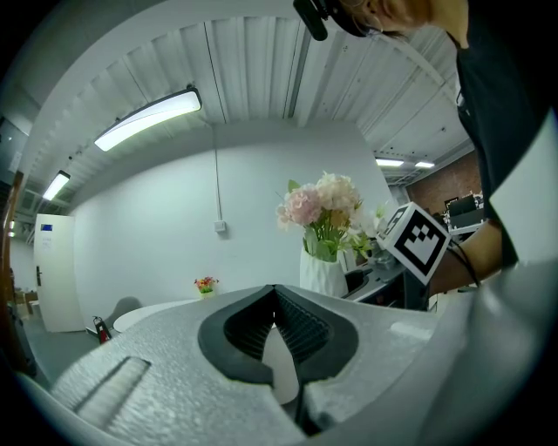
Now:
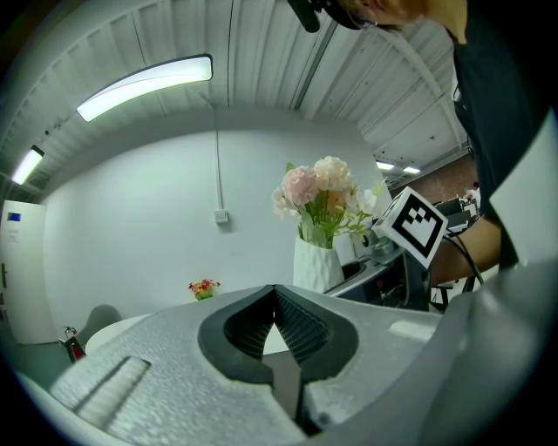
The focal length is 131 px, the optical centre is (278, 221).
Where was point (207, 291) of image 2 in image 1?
[207, 286]
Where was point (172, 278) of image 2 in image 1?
[182, 275]
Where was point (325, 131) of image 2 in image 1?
[320, 136]
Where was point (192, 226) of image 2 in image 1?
[197, 234]
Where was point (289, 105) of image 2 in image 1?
[283, 115]
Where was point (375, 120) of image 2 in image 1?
[376, 117]
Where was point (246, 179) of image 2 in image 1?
[240, 192]
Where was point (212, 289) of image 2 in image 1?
[212, 285]
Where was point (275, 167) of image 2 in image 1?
[266, 179]
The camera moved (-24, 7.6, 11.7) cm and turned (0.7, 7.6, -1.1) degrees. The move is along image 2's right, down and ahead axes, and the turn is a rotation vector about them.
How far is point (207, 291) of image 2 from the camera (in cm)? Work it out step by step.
Match in image 1: (207, 286)
Lens distortion: too large to triangulate
Depth ≈ 67.1 cm
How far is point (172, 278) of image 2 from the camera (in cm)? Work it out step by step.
Match in image 1: (182, 275)
Lens distortion: too large to triangulate
Depth ≈ 71.4 cm
